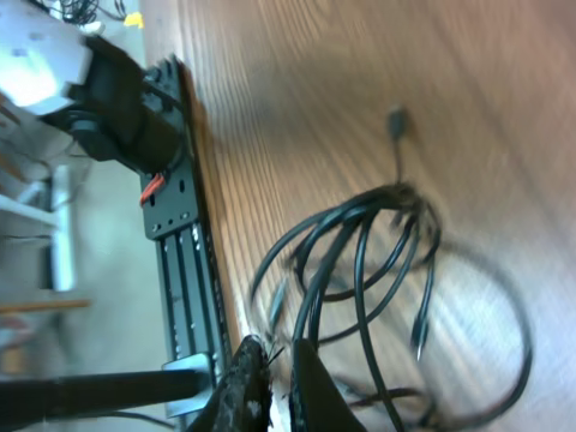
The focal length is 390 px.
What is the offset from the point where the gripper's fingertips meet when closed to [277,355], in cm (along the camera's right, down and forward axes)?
(-0.8, 9.1, 25.4)

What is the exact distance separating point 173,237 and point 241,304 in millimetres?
106

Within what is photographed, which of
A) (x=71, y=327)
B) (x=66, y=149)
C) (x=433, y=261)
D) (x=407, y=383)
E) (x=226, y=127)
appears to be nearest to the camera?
(x=407, y=383)

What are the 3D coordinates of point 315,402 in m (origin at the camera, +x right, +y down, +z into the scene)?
(0.004, 0.030, 0.063)

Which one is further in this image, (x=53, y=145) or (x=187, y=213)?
(x=53, y=145)

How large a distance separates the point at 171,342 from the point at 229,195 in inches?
6.41

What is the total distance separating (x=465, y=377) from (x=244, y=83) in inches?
15.16

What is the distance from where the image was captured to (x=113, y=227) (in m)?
1.725

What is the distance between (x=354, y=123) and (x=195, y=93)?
0.229 m

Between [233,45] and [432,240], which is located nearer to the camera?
[432,240]

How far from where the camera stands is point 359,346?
0.325 m

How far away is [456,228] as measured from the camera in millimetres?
324

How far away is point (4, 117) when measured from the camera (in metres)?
2.363

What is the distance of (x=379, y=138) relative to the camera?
37.8 cm

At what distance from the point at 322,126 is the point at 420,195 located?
0.420 ft

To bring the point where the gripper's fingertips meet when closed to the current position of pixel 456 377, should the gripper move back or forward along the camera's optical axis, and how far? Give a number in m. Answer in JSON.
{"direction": "forward", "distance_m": 0.195}

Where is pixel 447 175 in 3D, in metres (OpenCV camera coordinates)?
(0.139, -0.035, 0.341)

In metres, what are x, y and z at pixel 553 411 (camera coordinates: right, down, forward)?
(0.180, 0.132, 0.262)

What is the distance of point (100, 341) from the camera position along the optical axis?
5.074 feet

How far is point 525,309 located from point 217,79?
1.363 ft

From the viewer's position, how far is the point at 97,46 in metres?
0.316

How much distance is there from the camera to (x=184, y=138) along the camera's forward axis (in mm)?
444

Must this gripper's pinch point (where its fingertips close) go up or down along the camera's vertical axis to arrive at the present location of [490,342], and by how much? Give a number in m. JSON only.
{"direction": "down", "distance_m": 0.060}

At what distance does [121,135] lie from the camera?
1.175 feet

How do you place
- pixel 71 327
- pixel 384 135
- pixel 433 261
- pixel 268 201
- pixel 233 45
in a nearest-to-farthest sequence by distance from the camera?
pixel 433 261
pixel 384 135
pixel 268 201
pixel 233 45
pixel 71 327

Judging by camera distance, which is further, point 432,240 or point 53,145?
point 53,145

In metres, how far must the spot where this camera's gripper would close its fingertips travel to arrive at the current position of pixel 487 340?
0.252
